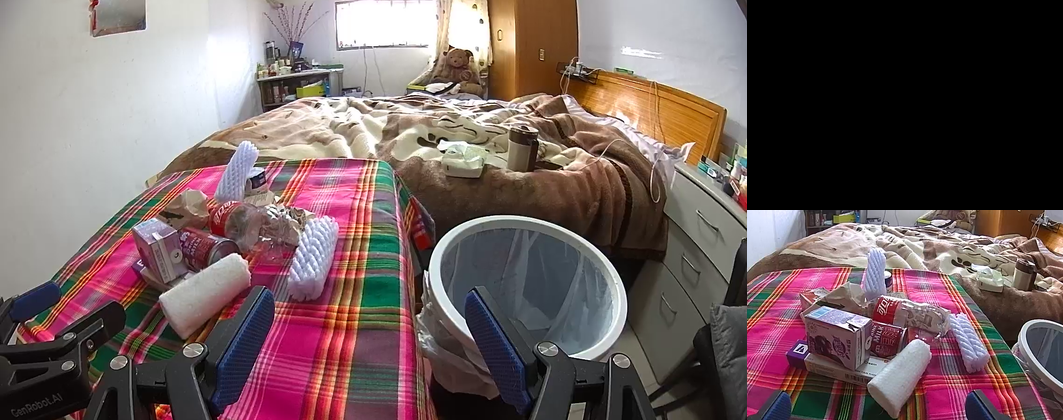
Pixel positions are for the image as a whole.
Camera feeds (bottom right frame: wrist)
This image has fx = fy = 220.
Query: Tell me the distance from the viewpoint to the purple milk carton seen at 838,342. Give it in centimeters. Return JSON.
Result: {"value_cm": 22.2}
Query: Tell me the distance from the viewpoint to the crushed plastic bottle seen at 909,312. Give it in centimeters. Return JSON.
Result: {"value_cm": 30.0}
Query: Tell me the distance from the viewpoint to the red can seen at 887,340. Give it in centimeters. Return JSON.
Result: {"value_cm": 25.4}
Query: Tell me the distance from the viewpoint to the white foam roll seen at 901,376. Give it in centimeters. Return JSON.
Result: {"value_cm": 21.8}
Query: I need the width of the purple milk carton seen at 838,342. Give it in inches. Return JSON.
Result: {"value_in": 3.0}
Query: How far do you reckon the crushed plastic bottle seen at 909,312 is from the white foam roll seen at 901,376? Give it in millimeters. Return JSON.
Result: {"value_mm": 112}
